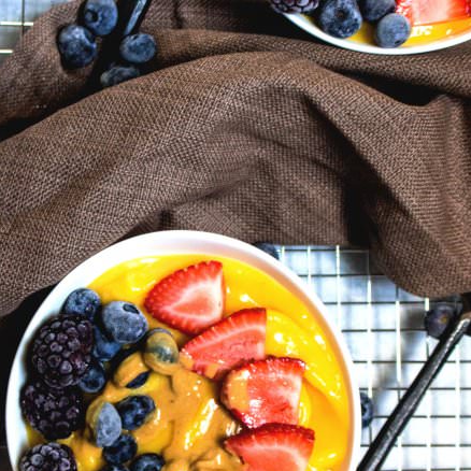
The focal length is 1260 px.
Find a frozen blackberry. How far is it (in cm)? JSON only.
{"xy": [62, 350], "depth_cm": 43.6}
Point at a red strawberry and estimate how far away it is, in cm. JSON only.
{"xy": [273, 464], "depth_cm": 46.0}
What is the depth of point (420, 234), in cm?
48.4
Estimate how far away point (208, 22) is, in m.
0.506
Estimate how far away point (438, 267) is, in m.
0.490
